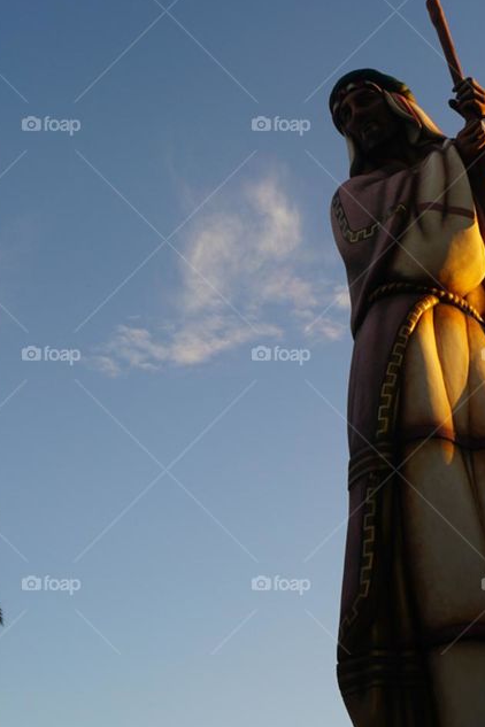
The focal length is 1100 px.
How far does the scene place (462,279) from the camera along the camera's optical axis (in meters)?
7.24

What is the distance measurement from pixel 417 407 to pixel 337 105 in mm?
2989

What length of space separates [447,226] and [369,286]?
2.11ft

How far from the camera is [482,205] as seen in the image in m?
7.65

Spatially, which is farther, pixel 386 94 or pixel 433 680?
pixel 386 94

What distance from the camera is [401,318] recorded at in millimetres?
6921

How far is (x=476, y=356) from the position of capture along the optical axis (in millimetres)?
6969

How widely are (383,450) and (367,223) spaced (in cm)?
188

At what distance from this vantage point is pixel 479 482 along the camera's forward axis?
20.9 feet

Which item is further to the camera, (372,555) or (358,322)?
(358,322)

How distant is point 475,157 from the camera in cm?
775

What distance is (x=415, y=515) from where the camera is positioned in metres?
6.20

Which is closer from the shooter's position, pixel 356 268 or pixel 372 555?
pixel 372 555

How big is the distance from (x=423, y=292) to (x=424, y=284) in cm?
7

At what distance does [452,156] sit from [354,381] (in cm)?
186

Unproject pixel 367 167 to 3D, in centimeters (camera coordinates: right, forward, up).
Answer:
(94, 827, 149)

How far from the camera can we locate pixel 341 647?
6037 mm

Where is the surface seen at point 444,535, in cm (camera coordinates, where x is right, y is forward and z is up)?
(109, 609, -93)

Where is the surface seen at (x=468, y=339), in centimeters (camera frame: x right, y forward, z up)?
(143, 706, 16)

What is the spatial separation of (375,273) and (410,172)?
883 mm

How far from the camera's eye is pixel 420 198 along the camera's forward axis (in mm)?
7424
